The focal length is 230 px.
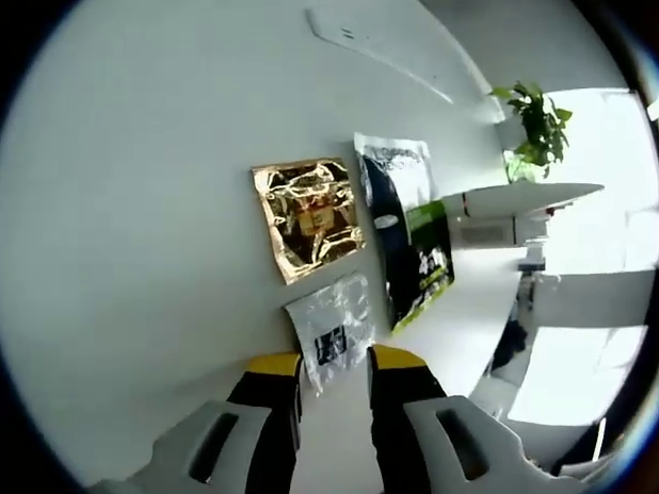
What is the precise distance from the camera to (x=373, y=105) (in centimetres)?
16.7

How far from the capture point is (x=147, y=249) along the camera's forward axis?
0.257ft

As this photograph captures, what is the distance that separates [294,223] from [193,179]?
0.188ft

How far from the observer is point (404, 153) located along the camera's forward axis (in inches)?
7.08

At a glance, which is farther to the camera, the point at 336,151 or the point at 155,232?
the point at 336,151

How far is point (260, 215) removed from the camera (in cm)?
11.2

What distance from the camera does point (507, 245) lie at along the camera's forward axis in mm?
163

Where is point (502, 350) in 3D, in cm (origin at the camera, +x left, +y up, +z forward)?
(-123.8, -75.6, 114.5)

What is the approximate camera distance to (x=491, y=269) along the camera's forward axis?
1.188ft

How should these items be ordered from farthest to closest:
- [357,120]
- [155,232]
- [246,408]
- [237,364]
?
1. [357,120]
2. [237,364]
3. [155,232]
4. [246,408]

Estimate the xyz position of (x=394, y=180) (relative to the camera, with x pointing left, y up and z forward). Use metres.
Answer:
(-0.050, 0.052, 0.166)

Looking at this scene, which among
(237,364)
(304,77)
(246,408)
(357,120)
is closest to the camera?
(246,408)

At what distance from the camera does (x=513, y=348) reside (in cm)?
110.8

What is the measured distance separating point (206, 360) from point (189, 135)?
0.11 meters

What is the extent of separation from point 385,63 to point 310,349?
283 millimetres

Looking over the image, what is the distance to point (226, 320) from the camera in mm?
100

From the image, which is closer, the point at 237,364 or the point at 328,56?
the point at 237,364

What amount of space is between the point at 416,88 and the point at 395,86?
0.06 meters

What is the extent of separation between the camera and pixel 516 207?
0.14 metres

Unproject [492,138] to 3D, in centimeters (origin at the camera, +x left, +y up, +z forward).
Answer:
(-49.2, 33.1, 49.9)

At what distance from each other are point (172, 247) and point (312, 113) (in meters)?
0.12

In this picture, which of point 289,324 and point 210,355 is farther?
point 289,324
